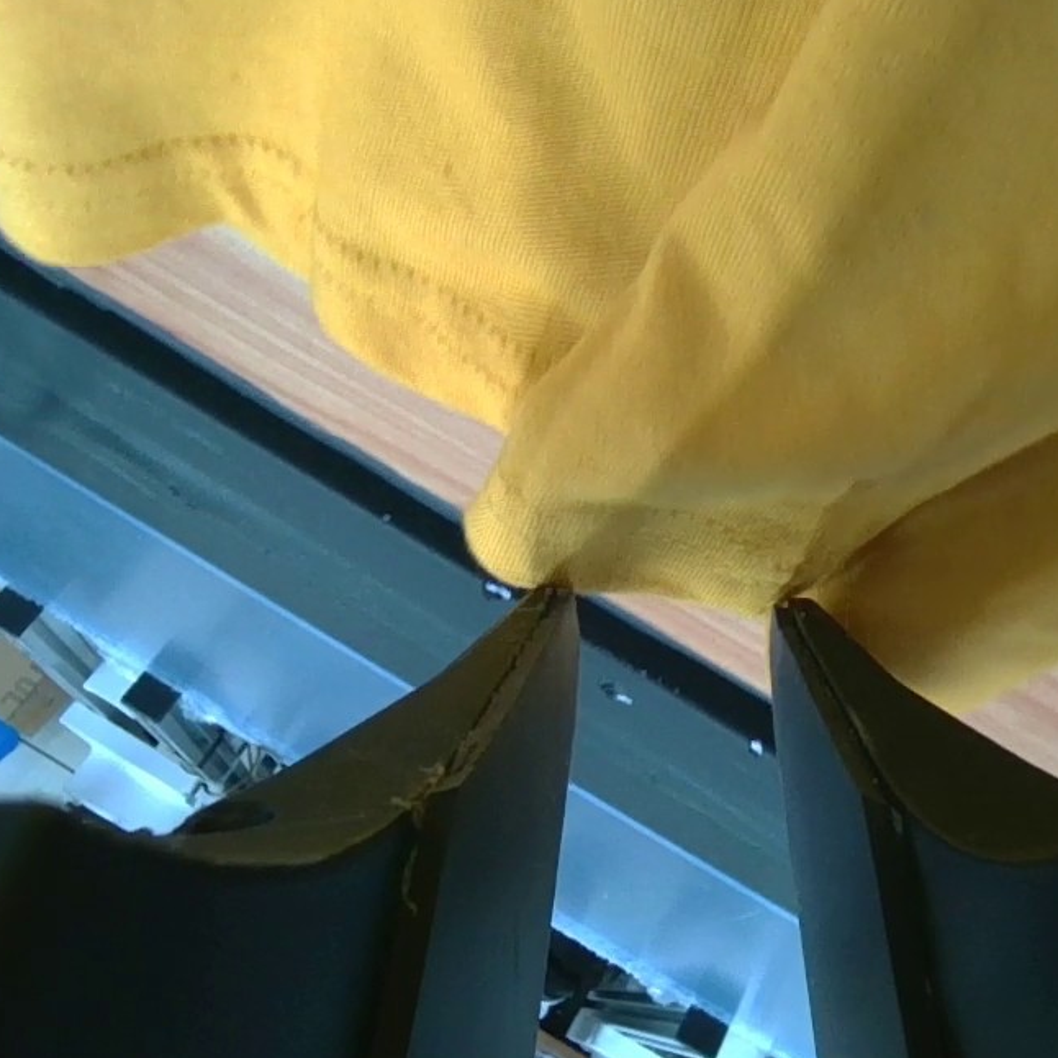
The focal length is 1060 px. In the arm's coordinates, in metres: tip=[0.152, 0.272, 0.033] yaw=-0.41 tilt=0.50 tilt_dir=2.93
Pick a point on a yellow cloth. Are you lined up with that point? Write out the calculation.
Yellow cloth: pixel (1053, 274)
Spot straight below the gripper: (668, 607)
Offset right in the image ≈ 0.032 m
Offset up in the image ≈ 0.074 m
Image right, in the arm's axes = (cos(yaw), sin(yaw)) = (cos(-0.41), sin(-0.41)) = (0.917, -0.399)
Image up, in the arm's axes = (-sin(yaw), cos(yaw)) = (0.399, 0.917)
Move = offset right × image right + offset up × image up = 0.032 × (0.917, -0.399) + 0.074 × (0.399, 0.917) = (0.059, 0.055) m
Target = tip + move = (0.152, 0.272) + (0.059, 0.055) = (0.211, 0.327) m
Distance to move = √(0.059² + 0.055²) = 0.081 m
Lined up (within 0.02 m)? 0.081 ≥ 0.02, so no
